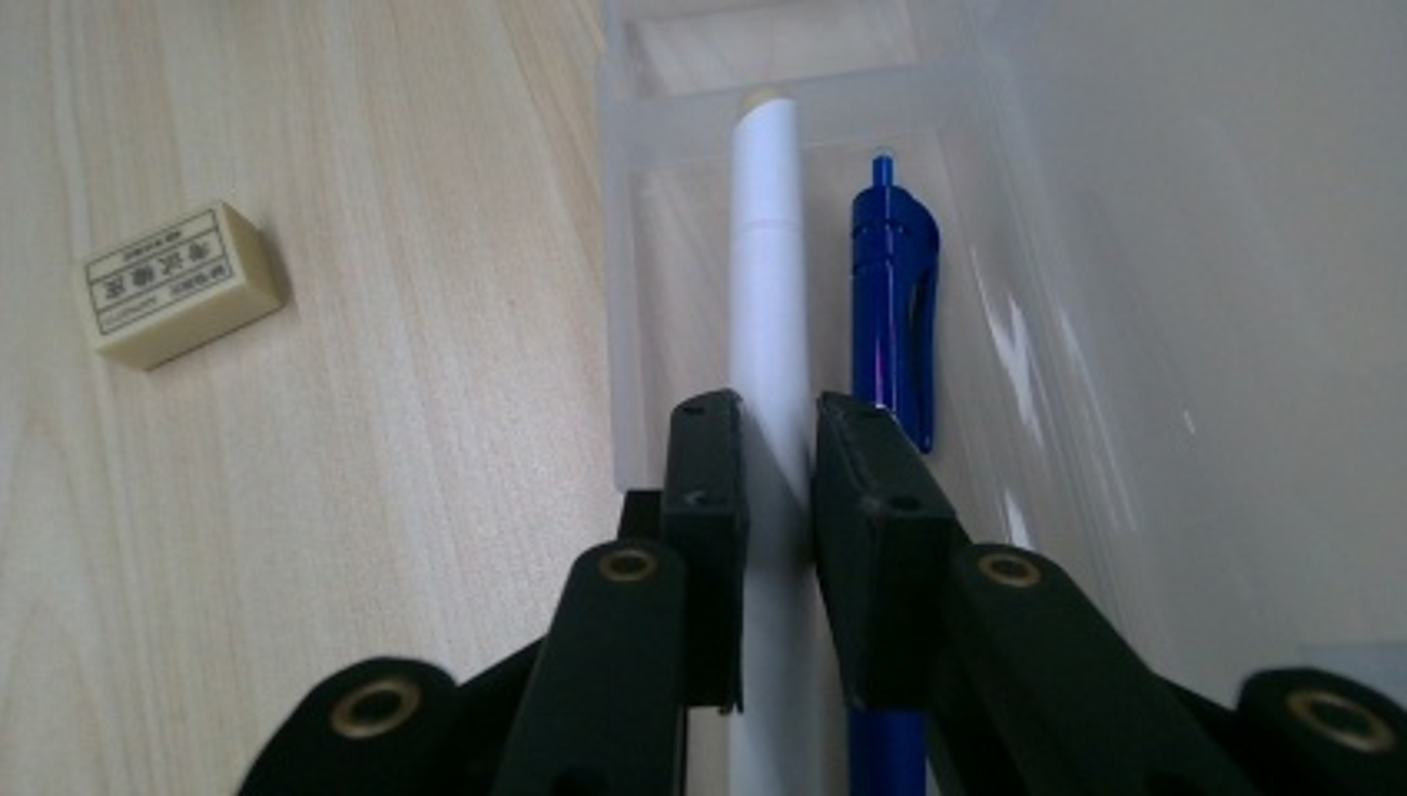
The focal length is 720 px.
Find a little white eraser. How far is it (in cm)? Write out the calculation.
Location: (177, 286)
Opposite edges: (147, 232), (199, 343)
Size in pixels = sqrt((199 - 147)^2 + (343 - 232)^2) = 123 px
True size ≈ 2.4 cm
Distance from the camera = focal length * true size / size in pixels = 720 * 2.4 / 123 = 14.0 cm
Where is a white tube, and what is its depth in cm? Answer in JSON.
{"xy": [784, 747], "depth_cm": 8.5}
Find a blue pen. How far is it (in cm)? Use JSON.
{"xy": [890, 223], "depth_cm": 13.3}
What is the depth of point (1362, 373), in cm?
12.9
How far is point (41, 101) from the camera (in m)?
0.18
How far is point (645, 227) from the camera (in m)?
0.15
